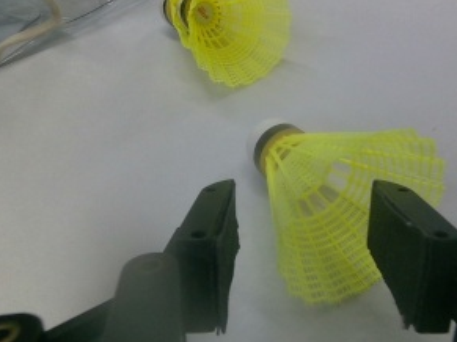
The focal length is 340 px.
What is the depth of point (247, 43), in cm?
22.2
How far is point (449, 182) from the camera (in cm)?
15.1
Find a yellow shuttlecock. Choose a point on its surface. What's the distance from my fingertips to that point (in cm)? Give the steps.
Where the fingertips would meet: at (299, 204), depth ≈ 11.2 cm
Yellow shuttlecock: at (233, 29), depth ≈ 22.6 cm
Forward = object depth − fingertip depth = 22.6 − 11.2 = 11.4 cm
Right of the fingertips ≈ -3.5 cm
Down from the fingertips ≈ -11.0 cm
Distance = √(forward² + right² + down²) = √(11.4² + (-3.5)² + (-11.0)²) = 16.2 cm
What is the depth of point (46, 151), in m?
0.20
